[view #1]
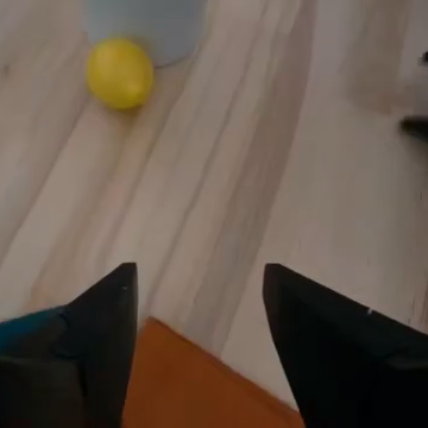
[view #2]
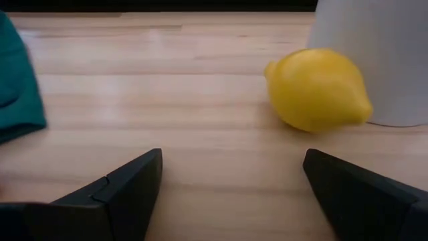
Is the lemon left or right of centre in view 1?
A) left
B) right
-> A
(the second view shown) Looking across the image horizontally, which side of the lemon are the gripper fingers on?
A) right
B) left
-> B
